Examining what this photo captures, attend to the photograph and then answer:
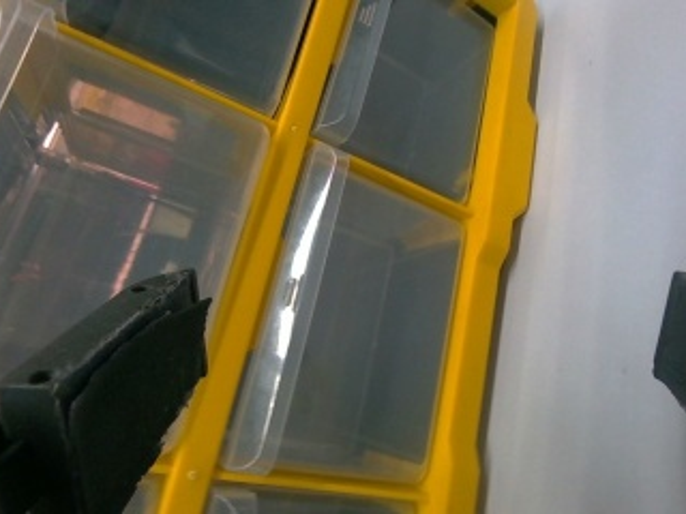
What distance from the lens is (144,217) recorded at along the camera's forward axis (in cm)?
15.5

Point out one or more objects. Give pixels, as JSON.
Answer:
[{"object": "clear drawer", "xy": [363, 330]}]

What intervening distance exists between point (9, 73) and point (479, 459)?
0.690ft

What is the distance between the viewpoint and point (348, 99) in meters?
0.18

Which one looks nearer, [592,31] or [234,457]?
[234,457]

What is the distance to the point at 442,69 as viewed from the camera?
8.85 inches

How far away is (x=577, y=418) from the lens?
15.7 cm

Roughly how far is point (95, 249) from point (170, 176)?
32 millimetres

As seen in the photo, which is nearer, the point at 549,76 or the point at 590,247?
the point at 590,247

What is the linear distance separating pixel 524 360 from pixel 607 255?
0.06 metres

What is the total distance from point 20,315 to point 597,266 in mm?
190

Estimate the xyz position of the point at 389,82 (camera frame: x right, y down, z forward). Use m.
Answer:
(0.021, -0.078, 0.207)

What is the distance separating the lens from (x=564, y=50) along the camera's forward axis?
227 millimetres

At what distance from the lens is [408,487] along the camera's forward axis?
176 mm

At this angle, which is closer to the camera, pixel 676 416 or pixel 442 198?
pixel 676 416

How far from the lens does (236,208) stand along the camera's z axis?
16.5 cm

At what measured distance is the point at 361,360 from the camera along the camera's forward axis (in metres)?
0.18

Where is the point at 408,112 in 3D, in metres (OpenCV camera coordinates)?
(0.030, -0.066, 0.209)
